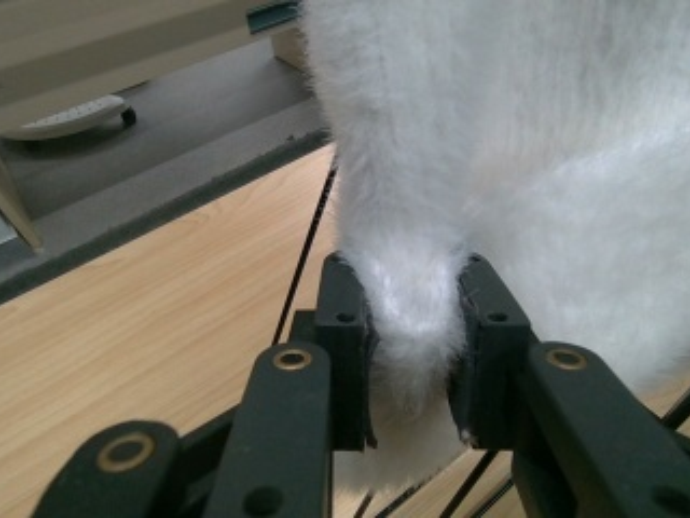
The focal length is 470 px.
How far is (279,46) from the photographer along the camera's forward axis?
200.6cm

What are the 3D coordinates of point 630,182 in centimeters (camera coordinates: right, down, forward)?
(8.3, -2.2, 13.4)

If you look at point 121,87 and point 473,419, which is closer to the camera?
point 473,419

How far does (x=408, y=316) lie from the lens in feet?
0.294

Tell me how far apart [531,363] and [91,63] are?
134.9cm

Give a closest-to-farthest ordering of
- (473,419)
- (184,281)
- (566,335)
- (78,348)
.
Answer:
(473,419)
(566,335)
(78,348)
(184,281)

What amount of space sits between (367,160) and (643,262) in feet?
0.382

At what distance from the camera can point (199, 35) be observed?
4.158ft

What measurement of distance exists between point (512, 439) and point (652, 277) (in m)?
0.115

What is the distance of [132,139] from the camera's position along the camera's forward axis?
163.8cm

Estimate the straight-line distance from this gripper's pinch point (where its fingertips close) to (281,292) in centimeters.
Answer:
25.6

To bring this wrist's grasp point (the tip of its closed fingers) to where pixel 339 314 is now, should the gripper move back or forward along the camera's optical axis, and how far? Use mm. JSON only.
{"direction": "back", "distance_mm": 31}

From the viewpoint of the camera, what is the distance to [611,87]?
118 mm

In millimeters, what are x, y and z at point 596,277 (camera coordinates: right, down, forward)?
(81, 6, 149)

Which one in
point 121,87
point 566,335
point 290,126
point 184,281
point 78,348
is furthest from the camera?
point 290,126

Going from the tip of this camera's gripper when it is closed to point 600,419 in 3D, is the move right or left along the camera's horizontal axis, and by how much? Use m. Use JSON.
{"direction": "right", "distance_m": 0.019}

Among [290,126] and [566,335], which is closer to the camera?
[566,335]

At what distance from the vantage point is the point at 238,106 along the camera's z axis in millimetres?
1744

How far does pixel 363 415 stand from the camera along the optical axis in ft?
0.263

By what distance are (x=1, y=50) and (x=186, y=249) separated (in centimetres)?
98.2

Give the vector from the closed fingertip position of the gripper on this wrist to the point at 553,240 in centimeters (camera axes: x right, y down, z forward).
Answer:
(4.8, -1.2, 2.3)

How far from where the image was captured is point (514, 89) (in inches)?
3.92

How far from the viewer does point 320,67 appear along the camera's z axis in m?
0.086

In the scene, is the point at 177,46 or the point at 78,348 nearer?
the point at 78,348

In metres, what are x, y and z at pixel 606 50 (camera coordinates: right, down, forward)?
(0.063, -0.050, 0.110)

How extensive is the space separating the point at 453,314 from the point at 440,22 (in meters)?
0.053

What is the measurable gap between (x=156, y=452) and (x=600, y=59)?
12.3cm
